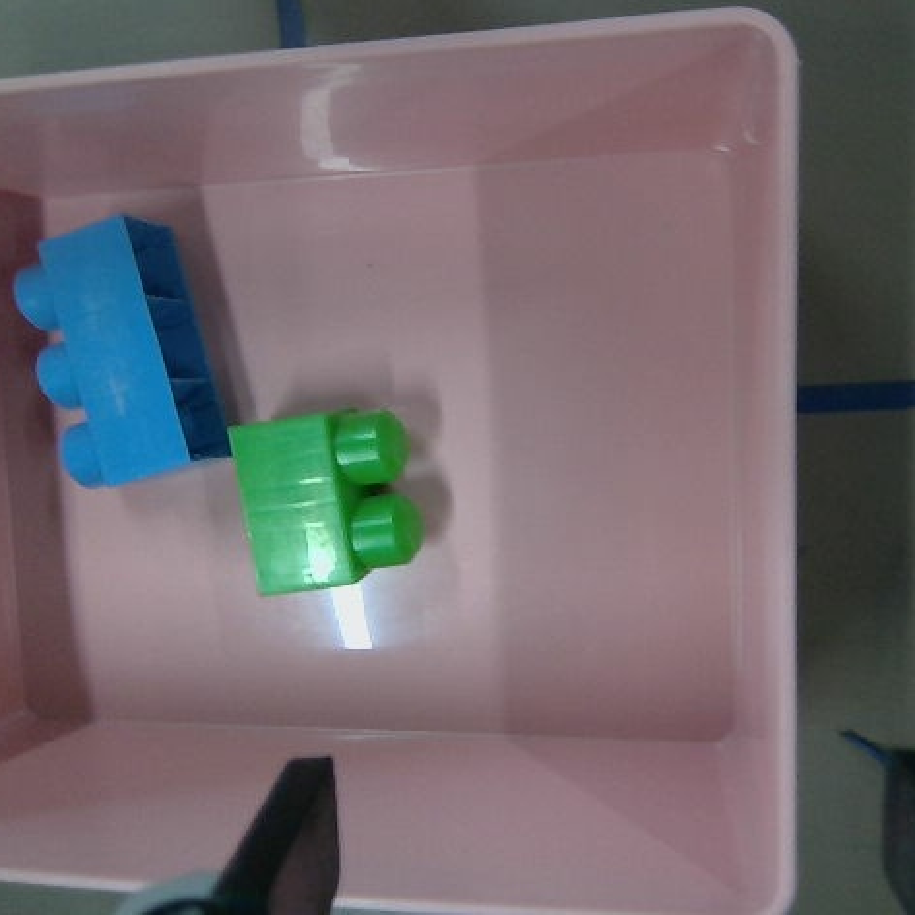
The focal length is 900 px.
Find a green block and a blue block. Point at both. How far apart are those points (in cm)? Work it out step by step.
Green block: at (313, 470), depth ≈ 32.2 cm
Blue block: at (105, 285), depth ≈ 33.2 cm
Gap across the image ≈ 10.4 cm
Depth gap = 33.2 - 32.2 = 1.0 cm
Total distance = √(gap across the image² + depth gap²) = √(10.4² + 1.0²) = 10.4 cm
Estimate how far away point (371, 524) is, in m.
0.325
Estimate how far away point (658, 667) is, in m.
0.342
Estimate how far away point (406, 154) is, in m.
0.323
